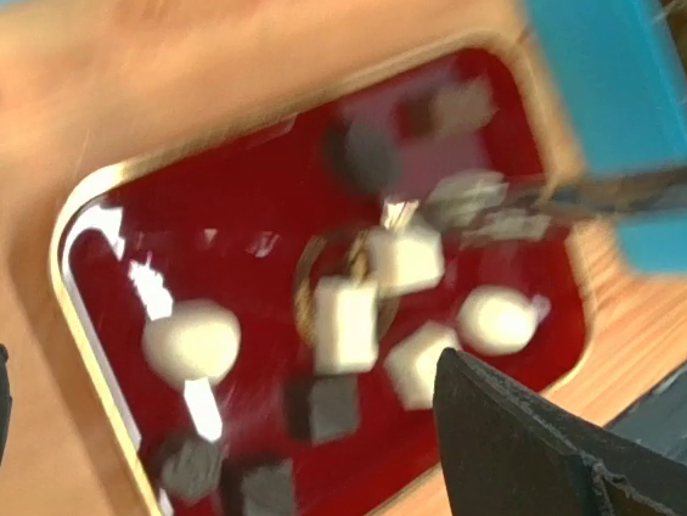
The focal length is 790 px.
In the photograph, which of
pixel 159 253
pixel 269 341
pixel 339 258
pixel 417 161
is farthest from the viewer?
pixel 417 161

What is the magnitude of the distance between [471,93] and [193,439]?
0.635 ft

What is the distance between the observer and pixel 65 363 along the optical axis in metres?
0.270

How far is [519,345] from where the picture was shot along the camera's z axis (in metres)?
0.383

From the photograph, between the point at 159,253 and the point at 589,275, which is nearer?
the point at 159,253

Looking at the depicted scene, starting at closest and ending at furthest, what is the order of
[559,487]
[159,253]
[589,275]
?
[559,487]
[159,253]
[589,275]

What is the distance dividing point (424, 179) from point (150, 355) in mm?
152

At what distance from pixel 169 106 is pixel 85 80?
3.4 centimetres

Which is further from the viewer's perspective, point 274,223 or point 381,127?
point 381,127

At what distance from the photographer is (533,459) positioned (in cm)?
10.5

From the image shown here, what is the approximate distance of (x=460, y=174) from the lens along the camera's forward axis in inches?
14.86

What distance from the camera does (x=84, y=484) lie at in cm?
27.4

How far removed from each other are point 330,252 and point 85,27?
13.2cm

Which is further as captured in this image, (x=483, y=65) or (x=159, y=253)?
(x=483, y=65)

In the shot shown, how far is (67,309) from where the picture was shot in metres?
0.245

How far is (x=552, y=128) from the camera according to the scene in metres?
0.420

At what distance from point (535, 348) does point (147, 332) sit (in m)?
0.202

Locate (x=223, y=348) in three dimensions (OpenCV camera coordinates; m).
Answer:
(-0.045, 0.033, 0.286)

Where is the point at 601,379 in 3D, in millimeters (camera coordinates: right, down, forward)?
(133, 64, 439)

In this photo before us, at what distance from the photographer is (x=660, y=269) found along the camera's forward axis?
43.7cm

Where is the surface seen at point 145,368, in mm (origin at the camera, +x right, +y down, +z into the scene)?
(-74, 41, 286)

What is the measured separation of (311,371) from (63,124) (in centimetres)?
13.9

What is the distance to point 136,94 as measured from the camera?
0.288 meters
